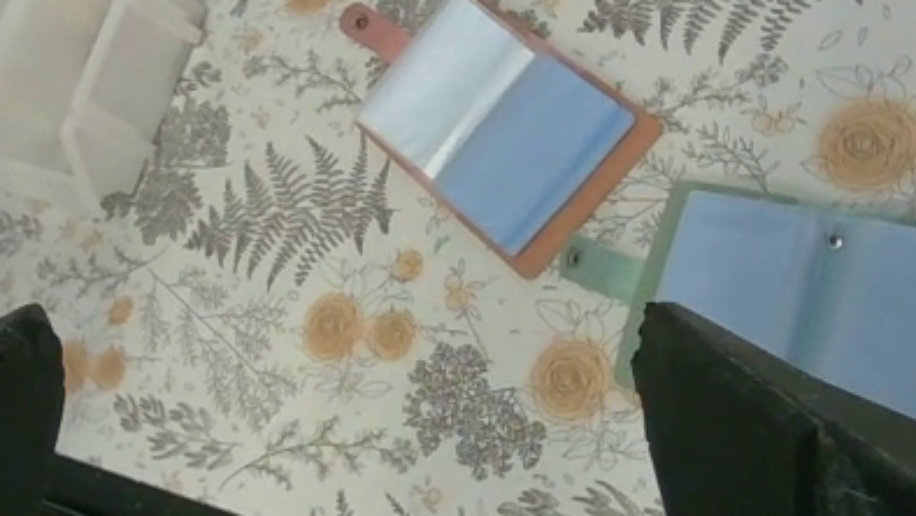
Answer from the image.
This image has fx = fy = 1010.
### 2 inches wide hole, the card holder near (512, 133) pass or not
no

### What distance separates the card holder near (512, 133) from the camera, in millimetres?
540

